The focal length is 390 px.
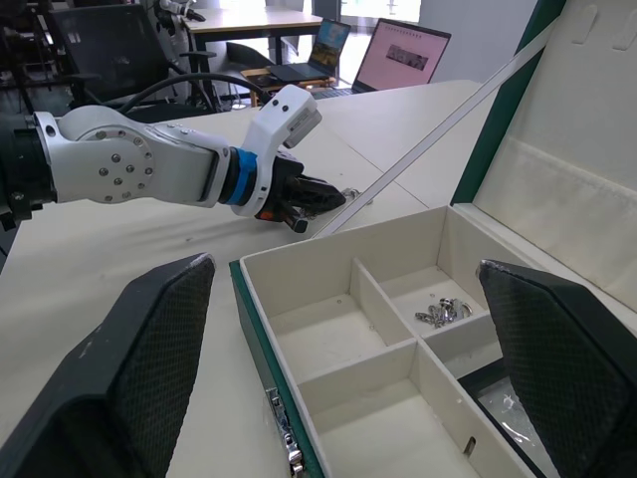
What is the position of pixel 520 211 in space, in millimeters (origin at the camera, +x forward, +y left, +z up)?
(271, -140, 21)

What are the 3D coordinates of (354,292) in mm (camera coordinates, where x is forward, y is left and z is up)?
(290, -27, -38)

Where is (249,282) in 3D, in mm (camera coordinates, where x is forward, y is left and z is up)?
(227, 40, -24)

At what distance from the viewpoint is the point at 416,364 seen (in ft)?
0.74

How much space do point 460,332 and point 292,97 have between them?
0.23 meters

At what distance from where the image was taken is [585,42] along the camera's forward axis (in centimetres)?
23.0

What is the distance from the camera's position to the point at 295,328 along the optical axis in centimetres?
27.6

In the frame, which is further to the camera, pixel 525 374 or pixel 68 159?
pixel 68 159

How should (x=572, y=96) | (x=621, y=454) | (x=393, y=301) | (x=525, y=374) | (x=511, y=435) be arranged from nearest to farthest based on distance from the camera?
(x=621, y=454)
(x=525, y=374)
(x=511, y=435)
(x=572, y=96)
(x=393, y=301)

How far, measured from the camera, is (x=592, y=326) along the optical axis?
6.5 cm

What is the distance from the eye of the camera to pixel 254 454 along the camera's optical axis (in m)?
0.21

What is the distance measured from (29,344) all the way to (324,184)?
0.26 m

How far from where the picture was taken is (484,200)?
0.30 metres

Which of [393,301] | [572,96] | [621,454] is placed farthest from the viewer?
[393,301]

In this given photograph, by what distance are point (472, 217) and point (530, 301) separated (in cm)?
22.8

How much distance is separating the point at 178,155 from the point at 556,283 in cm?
26.6

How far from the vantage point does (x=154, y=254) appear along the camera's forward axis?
35.1cm

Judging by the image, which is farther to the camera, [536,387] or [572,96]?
[572,96]

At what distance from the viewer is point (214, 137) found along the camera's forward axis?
1.015ft

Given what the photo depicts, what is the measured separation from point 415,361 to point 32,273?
0.33 metres

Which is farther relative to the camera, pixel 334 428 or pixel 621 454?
pixel 334 428

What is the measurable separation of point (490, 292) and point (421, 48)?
1.12 metres

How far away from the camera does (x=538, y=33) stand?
0.25m
